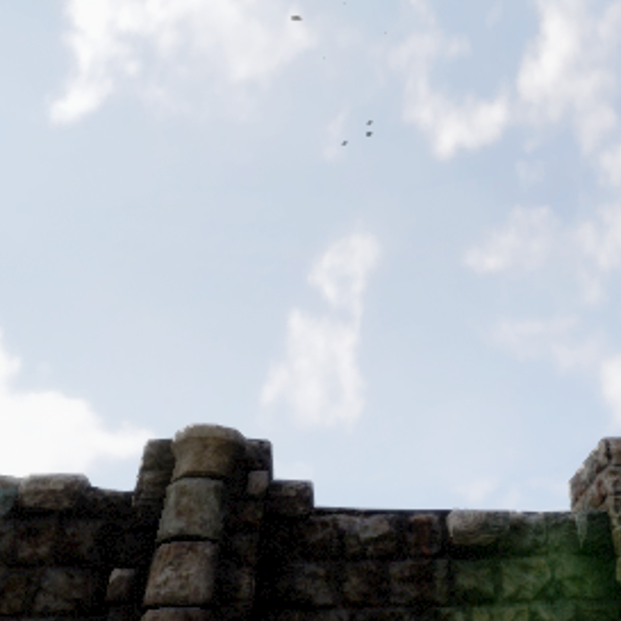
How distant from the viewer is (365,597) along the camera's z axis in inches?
282

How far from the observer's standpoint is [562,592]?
7.09 metres

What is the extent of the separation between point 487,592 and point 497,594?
0.31 ft

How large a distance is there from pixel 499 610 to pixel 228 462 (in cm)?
312

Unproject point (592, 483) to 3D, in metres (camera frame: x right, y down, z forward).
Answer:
(3.29, 2.00, 7.96)

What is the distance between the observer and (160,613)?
6601mm

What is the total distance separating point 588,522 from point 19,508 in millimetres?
5867

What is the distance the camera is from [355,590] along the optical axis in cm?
721

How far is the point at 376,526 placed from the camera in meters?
7.58

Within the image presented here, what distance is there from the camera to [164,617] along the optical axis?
6558 millimetres

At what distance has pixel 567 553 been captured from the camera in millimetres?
7319

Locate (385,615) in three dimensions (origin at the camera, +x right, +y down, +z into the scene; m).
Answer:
(0.79, 3.02, 7.05)

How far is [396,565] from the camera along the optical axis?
24.1 ft

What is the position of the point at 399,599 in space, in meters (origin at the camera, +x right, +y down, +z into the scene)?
(0.94, 2.90, 7.14)

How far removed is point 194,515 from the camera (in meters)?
7.12
